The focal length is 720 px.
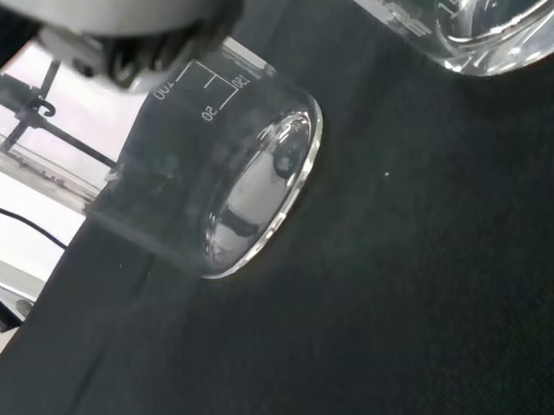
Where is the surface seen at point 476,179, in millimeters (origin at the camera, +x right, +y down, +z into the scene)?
(37, -5, 132)

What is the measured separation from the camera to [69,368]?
1.062 ft

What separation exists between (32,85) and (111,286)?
169 millimetres

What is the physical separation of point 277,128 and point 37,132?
7.1 centimetres

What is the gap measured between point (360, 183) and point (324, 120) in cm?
4.7

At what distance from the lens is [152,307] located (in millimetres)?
266

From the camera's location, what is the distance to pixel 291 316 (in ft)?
0.551

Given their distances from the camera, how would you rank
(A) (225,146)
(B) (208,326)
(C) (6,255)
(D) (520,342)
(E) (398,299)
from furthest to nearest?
1. (C) (6,255)
2. (A) (225,146)
3. (B) (208,326)
4. (E) (398,299)
5. (D) (520,342)

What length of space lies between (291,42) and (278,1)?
66mm

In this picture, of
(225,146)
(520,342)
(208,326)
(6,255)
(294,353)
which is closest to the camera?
(520,342)

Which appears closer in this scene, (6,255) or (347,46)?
(347,46)

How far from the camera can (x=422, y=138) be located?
15.7 cm

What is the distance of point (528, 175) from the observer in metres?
0.120

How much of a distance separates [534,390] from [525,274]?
1.9 centimetres

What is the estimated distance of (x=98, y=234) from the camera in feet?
1.453

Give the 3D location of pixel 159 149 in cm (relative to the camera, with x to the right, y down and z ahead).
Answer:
(-3.6, -1.8, 22.0)

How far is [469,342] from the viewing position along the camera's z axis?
0.112 metres

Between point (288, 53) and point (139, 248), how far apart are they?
0.117m

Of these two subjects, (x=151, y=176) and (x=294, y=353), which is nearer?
(x=294, y=353)

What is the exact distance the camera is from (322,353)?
0.485 feet

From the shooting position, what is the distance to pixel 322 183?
0.625 feet

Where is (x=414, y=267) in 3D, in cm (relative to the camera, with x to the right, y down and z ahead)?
(2.6, 1.1, 13.5)

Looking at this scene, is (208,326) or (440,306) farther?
(208,326)
